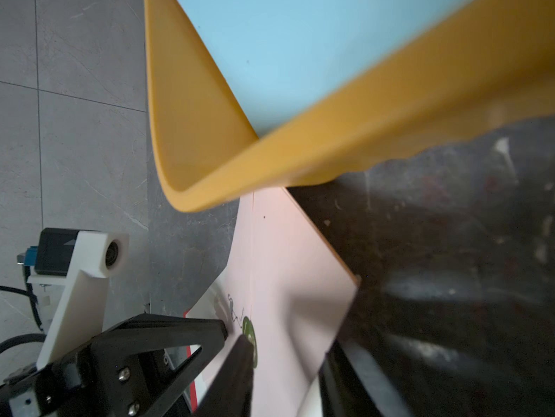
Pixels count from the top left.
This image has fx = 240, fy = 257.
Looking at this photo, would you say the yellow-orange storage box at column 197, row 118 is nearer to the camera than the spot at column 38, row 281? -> yes
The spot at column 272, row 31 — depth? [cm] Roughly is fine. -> 7 cm
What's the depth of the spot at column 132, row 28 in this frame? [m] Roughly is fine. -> 0.58 m
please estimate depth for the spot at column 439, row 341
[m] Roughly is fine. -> 0.07 m
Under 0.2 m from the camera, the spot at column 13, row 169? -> no
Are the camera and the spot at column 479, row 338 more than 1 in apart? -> yes
